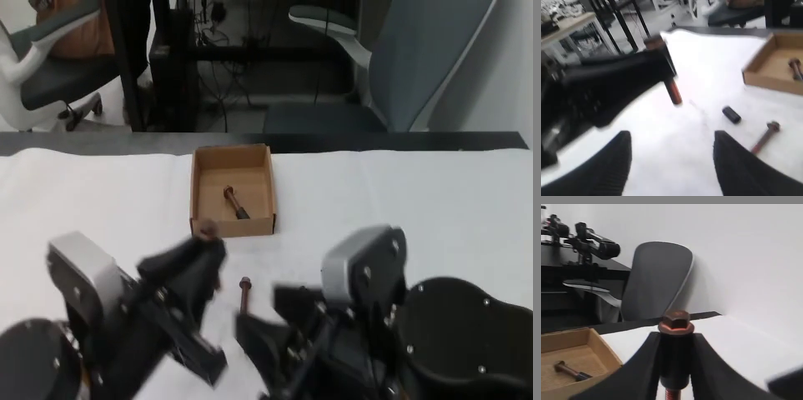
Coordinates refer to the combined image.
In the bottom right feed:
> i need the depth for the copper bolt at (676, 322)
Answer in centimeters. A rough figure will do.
About 11 cm.
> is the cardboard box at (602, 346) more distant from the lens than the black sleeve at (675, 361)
Yes.
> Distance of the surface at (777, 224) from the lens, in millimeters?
About 700 mm.
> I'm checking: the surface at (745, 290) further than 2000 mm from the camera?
No.
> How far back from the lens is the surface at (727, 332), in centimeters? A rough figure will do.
About 70 cm.
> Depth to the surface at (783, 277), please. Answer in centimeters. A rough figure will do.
About 70 cm.
